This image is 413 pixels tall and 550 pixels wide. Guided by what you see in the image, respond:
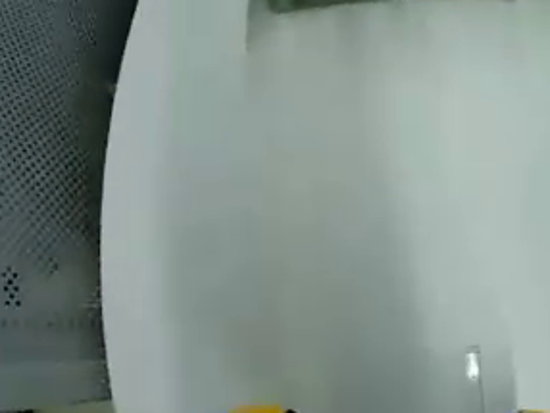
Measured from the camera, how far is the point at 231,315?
0.463 ft

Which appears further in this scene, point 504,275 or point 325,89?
point 325,89

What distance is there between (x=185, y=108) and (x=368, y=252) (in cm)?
9.8

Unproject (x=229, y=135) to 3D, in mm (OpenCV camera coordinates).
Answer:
(-19, -28, 159)

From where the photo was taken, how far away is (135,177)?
16.8cm

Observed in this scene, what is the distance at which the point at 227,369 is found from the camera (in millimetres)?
137

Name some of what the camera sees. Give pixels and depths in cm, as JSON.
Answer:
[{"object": "table", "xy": [366, 187], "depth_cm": 13.8}]

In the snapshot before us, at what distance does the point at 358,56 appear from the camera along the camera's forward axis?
0.152 metres

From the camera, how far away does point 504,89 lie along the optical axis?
132mm

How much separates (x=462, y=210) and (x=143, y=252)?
122 mm

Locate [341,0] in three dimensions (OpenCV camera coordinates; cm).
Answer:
(2.3, -8.8, 15.8)

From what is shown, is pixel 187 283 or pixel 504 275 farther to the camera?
pixel 187 283

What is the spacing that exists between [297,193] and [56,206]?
11.4 cm

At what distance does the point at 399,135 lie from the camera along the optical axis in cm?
13.9

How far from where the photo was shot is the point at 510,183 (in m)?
0.123

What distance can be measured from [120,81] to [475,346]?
0.193 metres

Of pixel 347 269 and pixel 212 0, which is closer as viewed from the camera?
pixel 347 269

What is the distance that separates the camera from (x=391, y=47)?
0.491ft
